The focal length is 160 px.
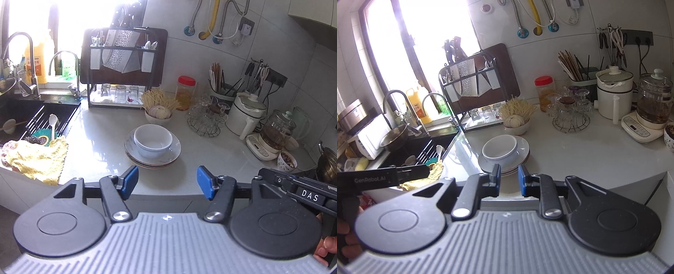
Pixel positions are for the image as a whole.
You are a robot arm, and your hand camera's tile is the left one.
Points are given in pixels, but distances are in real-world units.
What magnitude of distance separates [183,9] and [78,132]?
2.431ft

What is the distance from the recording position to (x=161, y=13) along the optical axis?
2.004ft

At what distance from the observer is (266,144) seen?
2.220 feet

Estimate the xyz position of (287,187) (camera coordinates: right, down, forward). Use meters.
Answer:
(0.131, 0.061, 0.130)

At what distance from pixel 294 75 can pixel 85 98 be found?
145.9 centimetres

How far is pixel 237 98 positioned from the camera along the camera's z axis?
73.7cm

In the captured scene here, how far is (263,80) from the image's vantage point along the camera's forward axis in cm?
76.1

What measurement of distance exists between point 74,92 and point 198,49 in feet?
2.300

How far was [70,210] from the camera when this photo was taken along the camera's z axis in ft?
0.176

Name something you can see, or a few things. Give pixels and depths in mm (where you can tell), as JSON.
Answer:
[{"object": "white pot", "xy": [245, 118], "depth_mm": 716}, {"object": "glass kettle", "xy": [274, 134]}, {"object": "patterned cup", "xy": [287, 161]}, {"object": "white spoon", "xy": [52, 124], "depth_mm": 624}, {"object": "yellow cloth", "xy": [38, 160], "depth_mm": 391}]

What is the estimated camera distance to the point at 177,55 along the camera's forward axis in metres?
0.761

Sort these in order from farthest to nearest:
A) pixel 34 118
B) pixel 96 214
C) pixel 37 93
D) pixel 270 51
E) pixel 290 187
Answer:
pixel 270 51
pixel 37 93
pixel 34 118
pixel 290 187
pixel 96 214

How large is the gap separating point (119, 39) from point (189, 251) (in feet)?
2.229

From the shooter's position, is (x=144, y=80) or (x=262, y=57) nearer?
(x=144, y=80)

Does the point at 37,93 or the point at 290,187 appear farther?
the point at 37,93

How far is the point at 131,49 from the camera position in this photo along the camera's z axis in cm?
57.2

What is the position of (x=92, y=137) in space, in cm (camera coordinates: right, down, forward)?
(-28.9, 1.9, 55.2)

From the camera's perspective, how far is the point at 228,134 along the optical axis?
2.554ft
